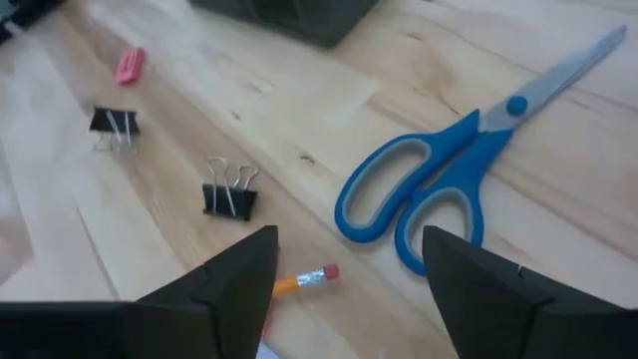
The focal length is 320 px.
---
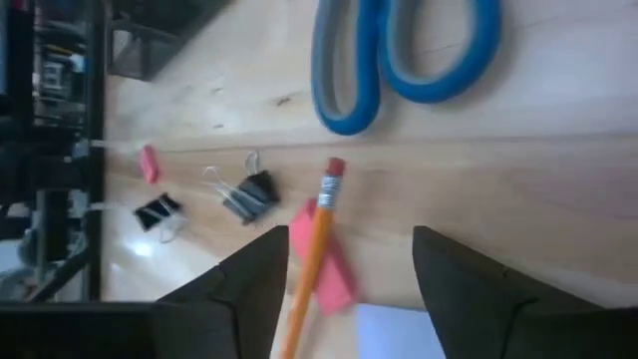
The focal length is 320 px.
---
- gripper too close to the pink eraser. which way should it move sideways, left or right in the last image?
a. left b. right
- b
